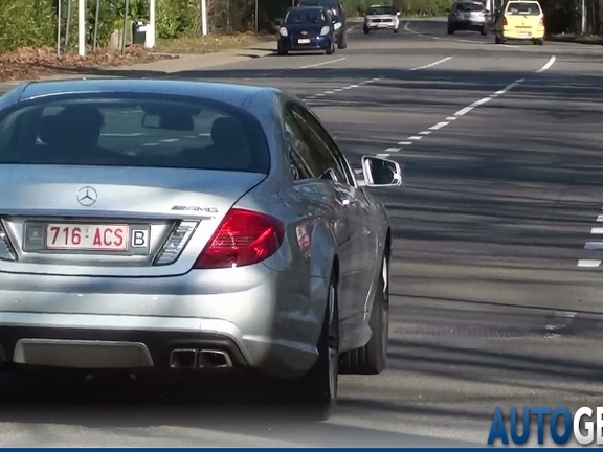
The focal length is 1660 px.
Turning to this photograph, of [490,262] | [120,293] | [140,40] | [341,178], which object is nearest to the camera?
[120,293]

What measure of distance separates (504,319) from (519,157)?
33.3 ft

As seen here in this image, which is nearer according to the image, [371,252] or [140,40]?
[371,252]

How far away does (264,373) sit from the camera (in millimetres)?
6691

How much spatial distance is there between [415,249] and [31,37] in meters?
34.5

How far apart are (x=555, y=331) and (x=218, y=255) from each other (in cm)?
364

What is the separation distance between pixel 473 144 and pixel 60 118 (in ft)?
47.8

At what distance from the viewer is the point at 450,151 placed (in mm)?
20724

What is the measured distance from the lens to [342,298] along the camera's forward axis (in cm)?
747

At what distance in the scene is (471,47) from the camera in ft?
192

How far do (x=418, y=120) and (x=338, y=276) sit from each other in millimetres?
18161

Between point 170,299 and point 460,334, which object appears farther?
point 460,334

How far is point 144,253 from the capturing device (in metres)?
6.51

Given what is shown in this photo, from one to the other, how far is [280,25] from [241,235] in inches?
1904

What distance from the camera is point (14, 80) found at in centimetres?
3595

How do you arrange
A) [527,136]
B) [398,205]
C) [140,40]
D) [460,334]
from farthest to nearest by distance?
[140,40] > [527,136] > [398,205] > [460,334]

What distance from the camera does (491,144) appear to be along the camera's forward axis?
2157 cm

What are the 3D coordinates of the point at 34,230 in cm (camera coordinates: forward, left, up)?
(656, 106, -2)

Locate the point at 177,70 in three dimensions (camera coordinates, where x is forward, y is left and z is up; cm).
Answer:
(4065, 304, 381)

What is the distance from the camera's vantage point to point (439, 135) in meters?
22.8

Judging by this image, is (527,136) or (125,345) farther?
(527,136)

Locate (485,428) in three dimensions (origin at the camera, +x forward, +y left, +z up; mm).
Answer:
(7154, -791, -873)

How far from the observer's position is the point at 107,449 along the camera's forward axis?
6.62 meters
